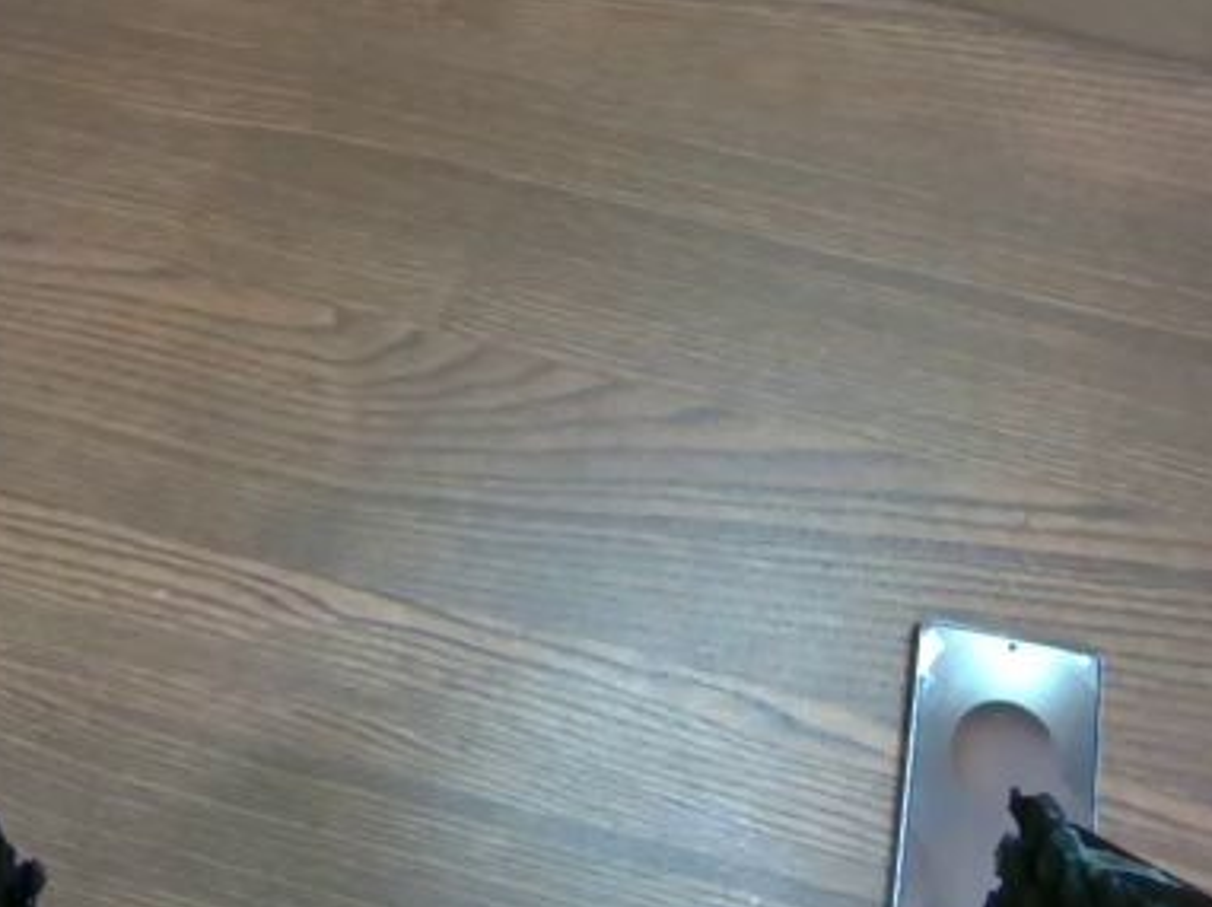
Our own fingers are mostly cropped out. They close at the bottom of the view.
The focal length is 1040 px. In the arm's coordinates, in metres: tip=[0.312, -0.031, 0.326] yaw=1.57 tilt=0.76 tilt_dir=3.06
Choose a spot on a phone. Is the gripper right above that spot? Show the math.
Phone: at (1006, 692)
Where the gripper would land: (449, 831)
Offset right in the image ≈ 0.231 m
Offset up in the image ≈ 0.057 m
Image right, in the arm's axes = (cos(yaw), sin(yaw)) = (cos(1.57), sin(1.57)) = (0.001, 1.000)
Image up, in the arm's axes = (-sin(yaw), cos(yaw)) = (-1.000, 0.001)
Move = offset right × image right + offset up × image up = 0.231 × (0.001, 1.000) + 0.057 × (-1.000, 0.001) = (-0.057, 0.231) m
Goal = tip + move = (0.312, -0.031) + (-0.057, 0.231) = (0.255, 0.200) m
Distance to move = √((-0.057)² + 0.231²) = 0.238 m
Lined up (within 0.02 m)? 0.238 ≥ 0.02, so no
